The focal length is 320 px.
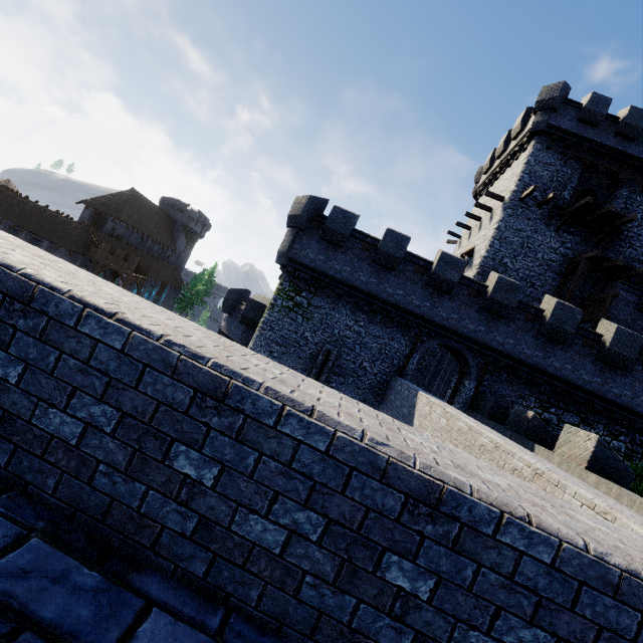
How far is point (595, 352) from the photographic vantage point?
15930 millimetres

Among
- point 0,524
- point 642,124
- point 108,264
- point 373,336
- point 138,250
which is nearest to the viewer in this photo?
point 0,524

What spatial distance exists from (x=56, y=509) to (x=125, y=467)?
0.41 meters

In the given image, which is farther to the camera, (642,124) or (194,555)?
(642,124)

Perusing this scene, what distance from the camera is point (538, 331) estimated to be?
16062mm

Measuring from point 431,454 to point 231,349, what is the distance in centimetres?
141

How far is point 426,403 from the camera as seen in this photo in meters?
9.77

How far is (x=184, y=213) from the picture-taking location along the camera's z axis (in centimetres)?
6062

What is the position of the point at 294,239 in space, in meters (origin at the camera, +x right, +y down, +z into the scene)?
(-1.42, -4.38, 17.20)

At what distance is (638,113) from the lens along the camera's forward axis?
20.6 meters

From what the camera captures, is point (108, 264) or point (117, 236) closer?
point (108, 264)

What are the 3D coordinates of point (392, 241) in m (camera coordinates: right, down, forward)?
(3.61, -4.07, 16.39)

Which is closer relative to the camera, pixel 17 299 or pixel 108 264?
pixel 17 299

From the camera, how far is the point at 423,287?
16656 millimetres

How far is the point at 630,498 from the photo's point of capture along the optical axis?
6.99 metres

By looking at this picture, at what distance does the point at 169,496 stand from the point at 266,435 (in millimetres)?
569

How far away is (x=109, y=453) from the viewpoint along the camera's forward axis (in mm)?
1613

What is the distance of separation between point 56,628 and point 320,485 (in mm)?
1087

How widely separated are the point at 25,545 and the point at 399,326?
16615mm

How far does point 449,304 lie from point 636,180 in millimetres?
16287

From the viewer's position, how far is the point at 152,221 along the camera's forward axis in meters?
53.6

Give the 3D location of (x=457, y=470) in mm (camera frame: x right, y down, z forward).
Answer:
(724, 793, 1709)

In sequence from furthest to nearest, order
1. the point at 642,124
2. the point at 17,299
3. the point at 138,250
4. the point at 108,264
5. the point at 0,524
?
the point at 138,250 → the point at 108,264 → the point at 642,124 → the point at 17,299 → the point at 0,524
